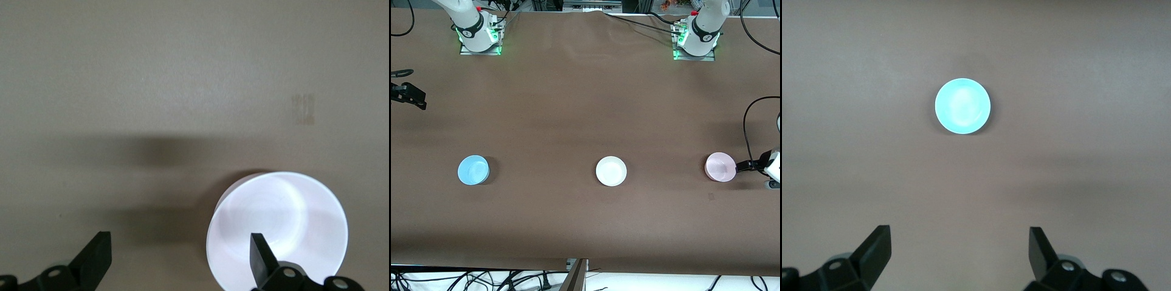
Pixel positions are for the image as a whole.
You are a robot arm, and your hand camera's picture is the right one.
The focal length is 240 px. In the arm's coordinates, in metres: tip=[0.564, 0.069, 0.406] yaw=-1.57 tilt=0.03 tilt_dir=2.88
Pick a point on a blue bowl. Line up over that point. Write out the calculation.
Blue bowl: pixel (962, 106)
Going straight down, the gripper lands at: (972, 146)
Error right in the picture ≈ -0.023 m
Error up in the picture ≈ 0.094 m
Picture right, in the arm's axes = (cos(yaw), sin(yaw)) = (cos(-1.57), sin(-1.57)) = (0.001, -1.000)
Picture up, in the arm's axes = (-sin(yaw), cos(yaw)) = (1.000, 0.001)
Move = error right × picture right + error up × picture up = -0.023 × (0.001, -1.000) + 0.094 × (1.000, 0.001) = (0.094, 0.023) m
Goal = tip + move = (0.564, 0.069) + (0.094, 0.023) = (0.658, 0.092) m
Length of the move = √(0.094² + 0.023²) = 0.097 m
Lined up to begin with (within 0.02 m)? 0.097 ≥ 0.02, so no
